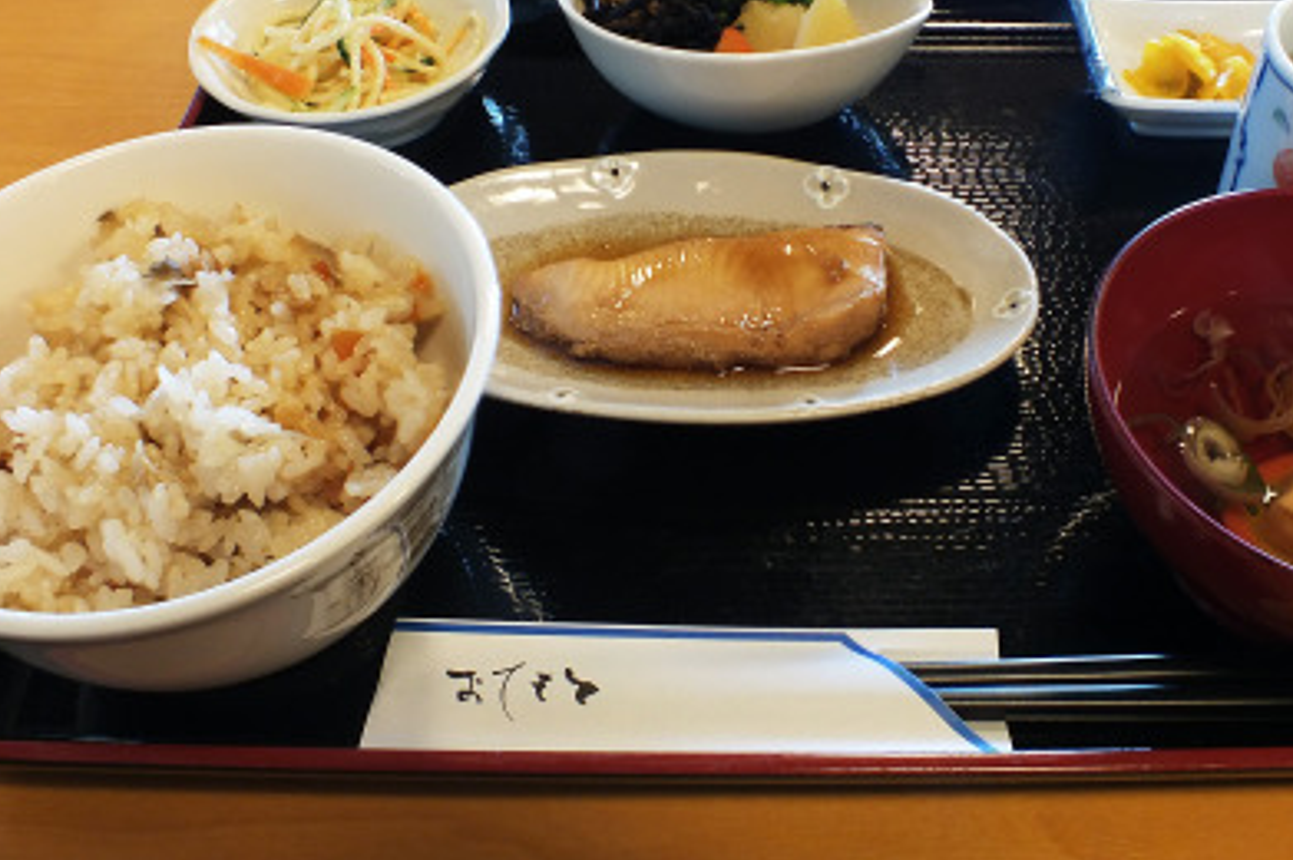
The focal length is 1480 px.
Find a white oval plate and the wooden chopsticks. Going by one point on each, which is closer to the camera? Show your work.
White oval plate: at (752, 206), depth ≈ 43.3 cm
Wooden chopsticks: at (1178, 689), depth ≈ 30.6 cm
Comparison: 30.6 < 43.3
Closer to the camera: wooden chopsticks
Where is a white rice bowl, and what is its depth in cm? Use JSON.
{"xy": [160, 411], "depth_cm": 30.1}
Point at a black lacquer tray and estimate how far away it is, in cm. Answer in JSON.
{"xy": [884, 497], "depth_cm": 35.0}
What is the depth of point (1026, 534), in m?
0.34
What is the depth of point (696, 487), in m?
0.35
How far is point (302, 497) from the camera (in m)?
0.31
